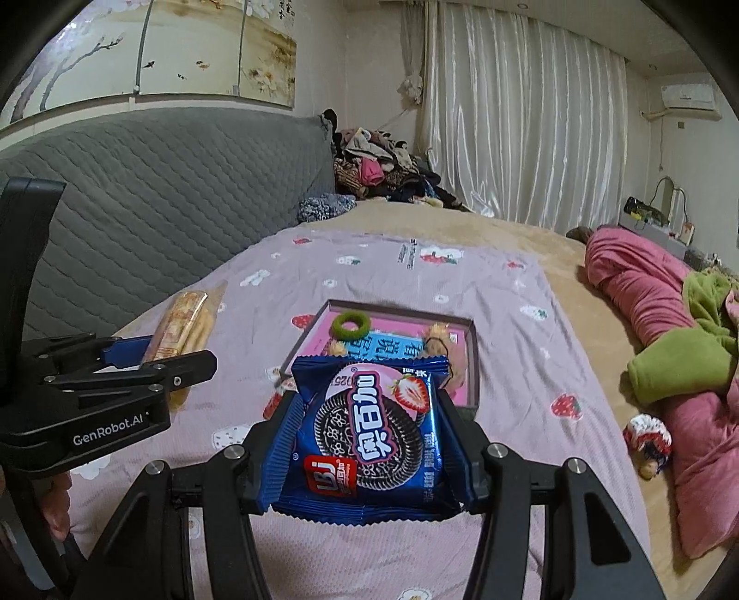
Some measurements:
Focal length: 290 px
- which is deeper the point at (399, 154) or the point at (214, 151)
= point at (399, 154)
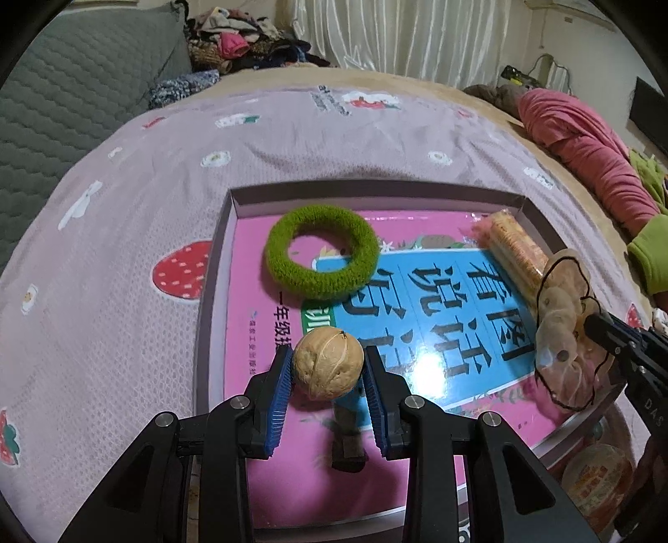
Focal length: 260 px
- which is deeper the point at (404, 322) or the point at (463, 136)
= point at (463, 136)
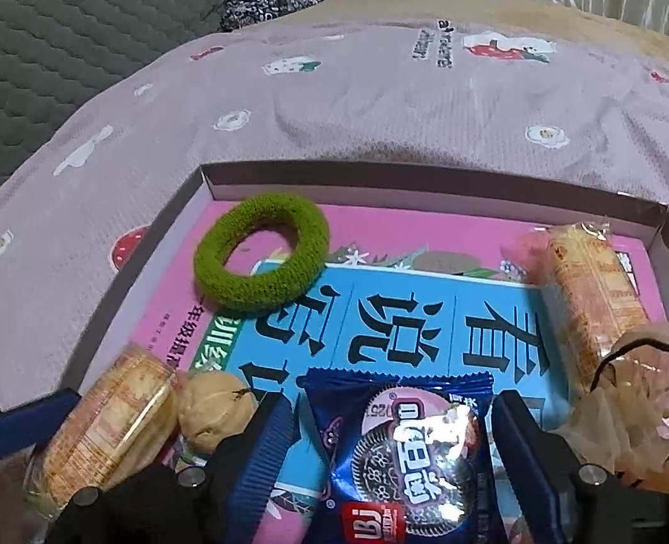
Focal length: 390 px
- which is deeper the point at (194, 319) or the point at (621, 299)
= point at (194, 319)
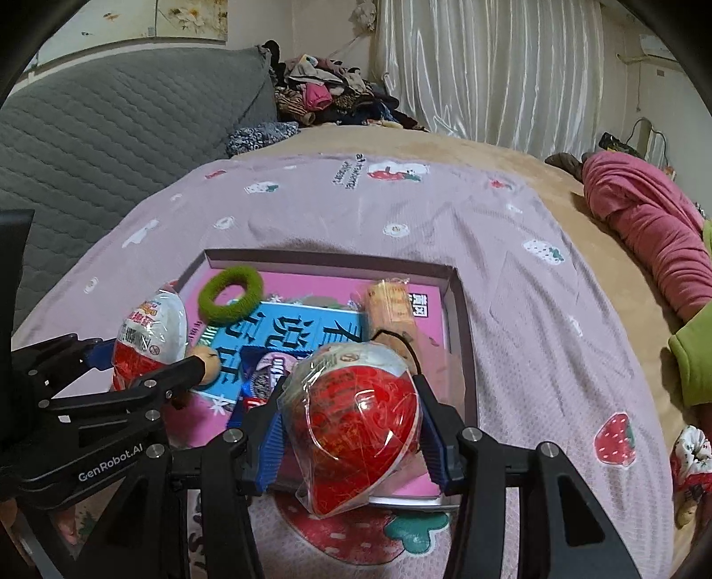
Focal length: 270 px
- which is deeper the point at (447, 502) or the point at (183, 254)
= point at (183, 254)
